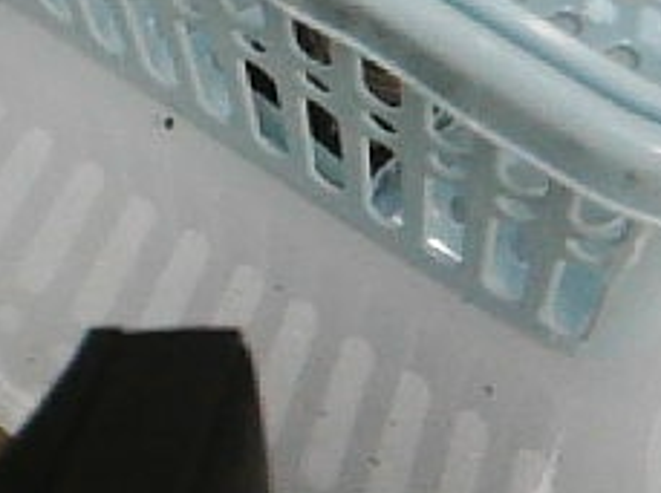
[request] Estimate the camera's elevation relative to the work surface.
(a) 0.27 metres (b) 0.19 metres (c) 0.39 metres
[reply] c
